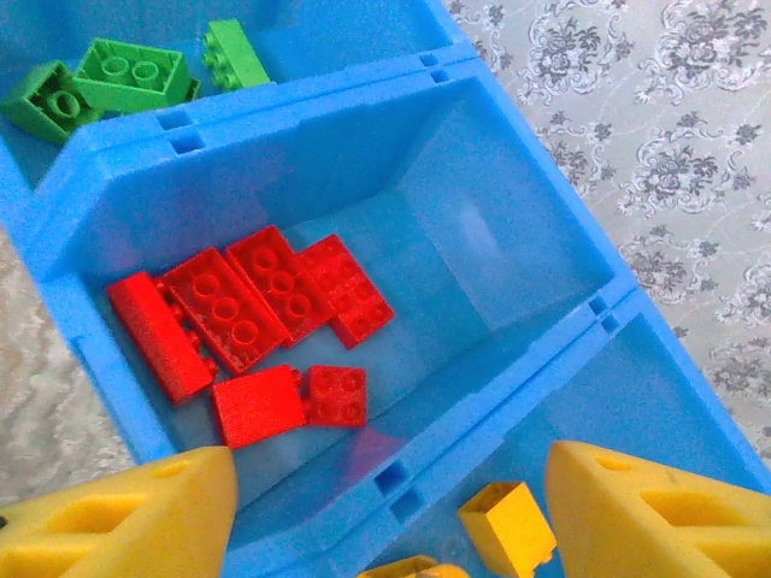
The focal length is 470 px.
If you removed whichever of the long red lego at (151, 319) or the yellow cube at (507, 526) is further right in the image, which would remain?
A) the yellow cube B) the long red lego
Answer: B
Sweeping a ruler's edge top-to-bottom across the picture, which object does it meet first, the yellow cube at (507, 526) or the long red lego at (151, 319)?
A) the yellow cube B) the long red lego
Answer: B
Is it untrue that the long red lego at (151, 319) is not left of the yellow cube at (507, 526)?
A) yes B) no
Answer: A
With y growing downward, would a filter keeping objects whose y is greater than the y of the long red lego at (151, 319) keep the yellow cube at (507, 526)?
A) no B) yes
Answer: B
